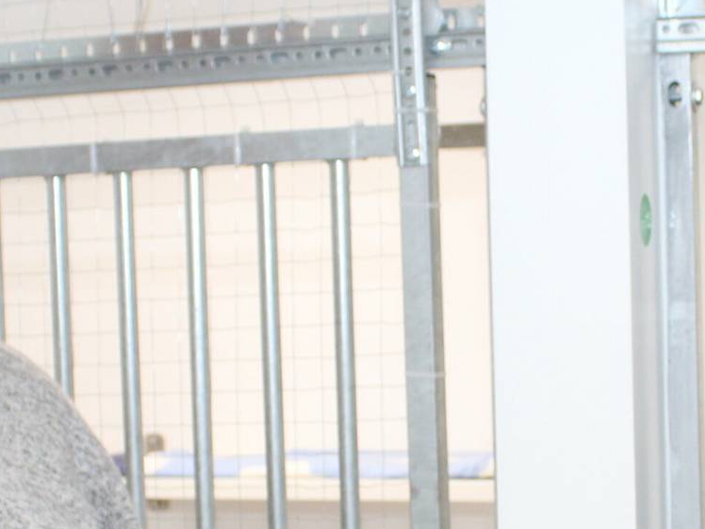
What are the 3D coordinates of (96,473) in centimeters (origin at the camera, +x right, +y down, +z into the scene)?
(-29, 23, 177)

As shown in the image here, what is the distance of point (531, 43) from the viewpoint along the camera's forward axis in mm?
2152

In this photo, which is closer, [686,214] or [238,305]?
[686,214]

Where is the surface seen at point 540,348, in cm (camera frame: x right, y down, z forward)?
(27, 12, 217)

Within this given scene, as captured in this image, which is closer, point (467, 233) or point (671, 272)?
point (671, 272)

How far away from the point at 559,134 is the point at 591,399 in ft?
1.23

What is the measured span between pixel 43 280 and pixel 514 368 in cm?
359

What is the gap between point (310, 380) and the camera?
6.02 m

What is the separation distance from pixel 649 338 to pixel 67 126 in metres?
3.48

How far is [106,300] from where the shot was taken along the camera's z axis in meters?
5.67

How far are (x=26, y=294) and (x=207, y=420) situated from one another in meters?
3.42

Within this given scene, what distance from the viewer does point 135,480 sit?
2291 millimetres

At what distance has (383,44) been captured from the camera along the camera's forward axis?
2.31m

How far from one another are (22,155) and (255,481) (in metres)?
2.00

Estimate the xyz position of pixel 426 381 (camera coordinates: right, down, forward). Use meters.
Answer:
(0.11, 0.17, 2.28)

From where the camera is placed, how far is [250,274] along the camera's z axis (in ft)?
17.7

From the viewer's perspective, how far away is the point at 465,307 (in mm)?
5050

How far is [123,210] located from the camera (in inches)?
95.2

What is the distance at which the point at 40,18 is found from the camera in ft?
17.6

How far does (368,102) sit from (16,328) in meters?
1.88

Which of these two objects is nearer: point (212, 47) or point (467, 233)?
point (212, 47)
